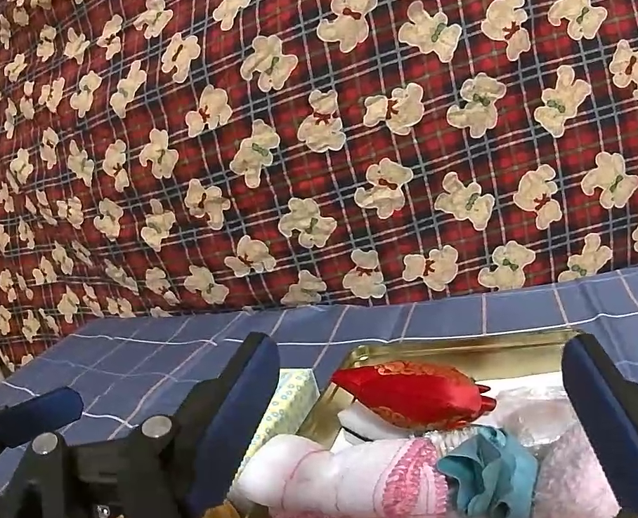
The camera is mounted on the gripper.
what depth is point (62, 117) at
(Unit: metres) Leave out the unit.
0.63
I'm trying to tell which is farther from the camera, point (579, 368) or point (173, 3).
point (173, 3)
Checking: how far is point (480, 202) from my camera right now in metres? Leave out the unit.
0.49
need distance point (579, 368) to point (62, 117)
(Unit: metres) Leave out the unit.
0.79
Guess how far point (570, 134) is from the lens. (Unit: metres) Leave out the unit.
0.43
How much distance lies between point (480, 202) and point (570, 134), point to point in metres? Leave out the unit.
0.14
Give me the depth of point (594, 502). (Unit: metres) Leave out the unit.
0.14
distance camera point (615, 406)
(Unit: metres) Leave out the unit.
0.07
